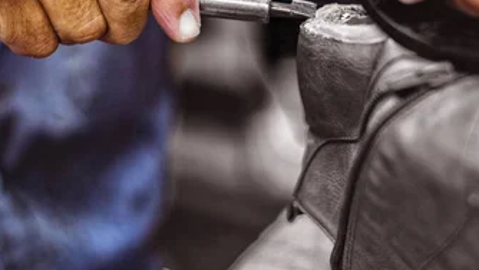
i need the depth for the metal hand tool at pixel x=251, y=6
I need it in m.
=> 0.342 metres, roughly.
